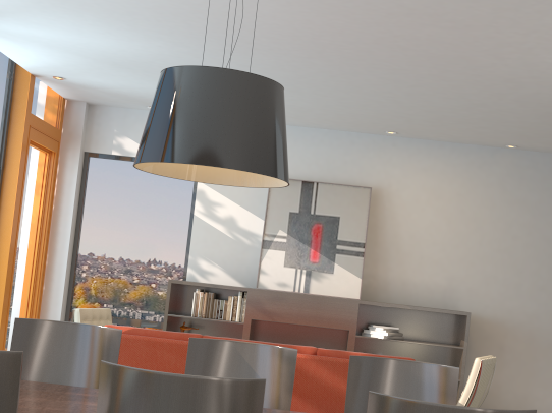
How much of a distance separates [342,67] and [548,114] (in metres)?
2.23

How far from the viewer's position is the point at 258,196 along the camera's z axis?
10.8 meters

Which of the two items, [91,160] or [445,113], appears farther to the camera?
[91,160]

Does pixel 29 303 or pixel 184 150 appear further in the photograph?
pixel 29 303

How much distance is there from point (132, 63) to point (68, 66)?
846 mm

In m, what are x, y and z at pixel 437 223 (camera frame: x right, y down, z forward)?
(1.92, 0.20, 10.67)

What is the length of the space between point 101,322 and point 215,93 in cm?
574

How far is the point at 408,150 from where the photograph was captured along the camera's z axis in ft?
35.3

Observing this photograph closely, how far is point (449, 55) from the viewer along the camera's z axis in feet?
23.1

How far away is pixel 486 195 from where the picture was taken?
1067cm

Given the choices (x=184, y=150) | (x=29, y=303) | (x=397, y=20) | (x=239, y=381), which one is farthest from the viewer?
(x=29, y=303)

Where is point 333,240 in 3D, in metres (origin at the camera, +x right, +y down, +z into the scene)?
(0.67, 0.40, 10.47)

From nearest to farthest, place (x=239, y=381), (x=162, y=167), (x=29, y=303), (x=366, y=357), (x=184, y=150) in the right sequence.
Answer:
(x=239, y=381), (x=184, y=150), (x=162, y=167), (x=366, y=357), (x=29, y=303)

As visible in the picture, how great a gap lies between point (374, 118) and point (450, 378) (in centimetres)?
626

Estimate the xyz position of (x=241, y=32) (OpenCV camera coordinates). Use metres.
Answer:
(-0.26, -1.34, 7.08)

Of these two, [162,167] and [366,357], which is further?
[366,357]

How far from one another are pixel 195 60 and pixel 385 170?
3392 mm

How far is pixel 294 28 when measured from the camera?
6825 mm

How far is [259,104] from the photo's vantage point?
3.13m

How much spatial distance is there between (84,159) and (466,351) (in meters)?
5.07

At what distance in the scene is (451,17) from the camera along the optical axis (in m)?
6.11

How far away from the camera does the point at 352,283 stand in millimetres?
10323

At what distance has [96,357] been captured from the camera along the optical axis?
157 inches
